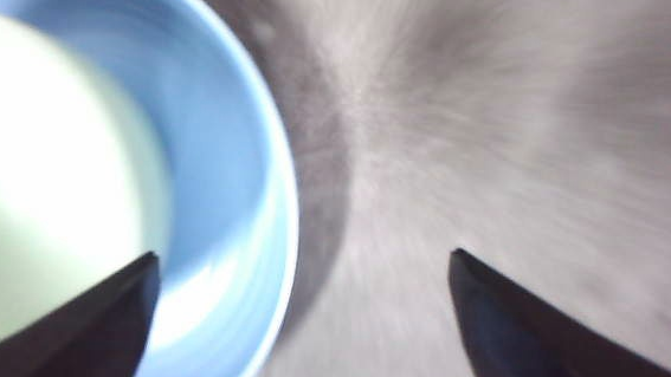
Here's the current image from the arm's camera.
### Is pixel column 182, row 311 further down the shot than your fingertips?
Yes.

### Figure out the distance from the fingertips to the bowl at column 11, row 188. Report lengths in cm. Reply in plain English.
14.1 cm away.

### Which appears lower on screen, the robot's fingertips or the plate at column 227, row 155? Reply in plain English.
In the image, the robot's fingertips appear lower than the plate at column 227, row 155.

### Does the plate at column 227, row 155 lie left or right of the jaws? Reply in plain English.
That's left.

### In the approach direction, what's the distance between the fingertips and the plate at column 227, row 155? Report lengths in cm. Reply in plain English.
I'd say 7.3 cm.

